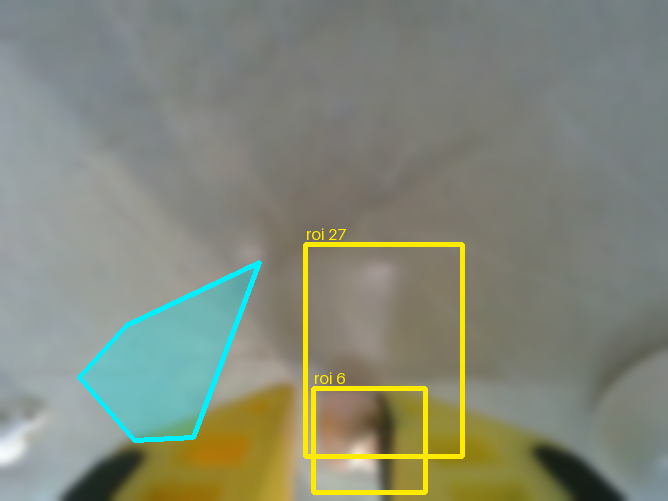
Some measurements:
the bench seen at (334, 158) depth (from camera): 7.3cm.
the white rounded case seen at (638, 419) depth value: 7.7cm.
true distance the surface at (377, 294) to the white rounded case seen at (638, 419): 5.4cm.
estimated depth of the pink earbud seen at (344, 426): 9.2cm.
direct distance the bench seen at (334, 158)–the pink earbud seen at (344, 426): 5.9cm.
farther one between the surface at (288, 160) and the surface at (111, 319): The surface at (111, 319).
